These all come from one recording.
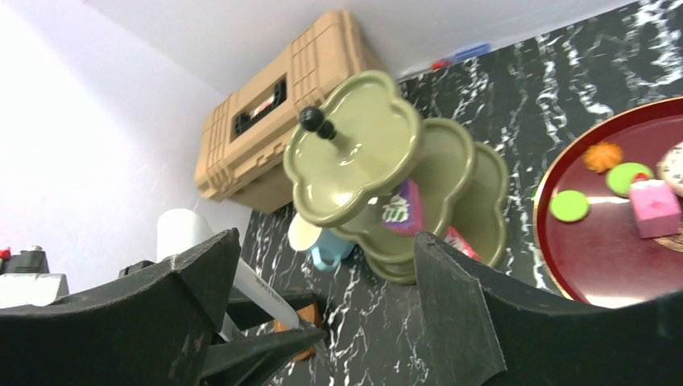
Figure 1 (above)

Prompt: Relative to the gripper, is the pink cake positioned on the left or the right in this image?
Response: Right

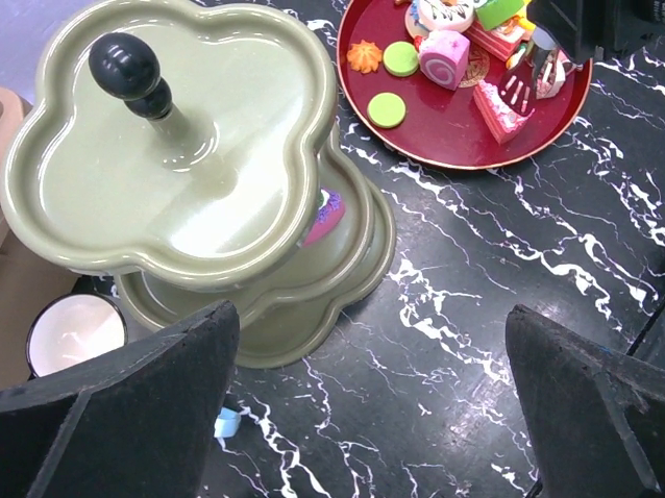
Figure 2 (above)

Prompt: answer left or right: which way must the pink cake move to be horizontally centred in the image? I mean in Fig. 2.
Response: Left

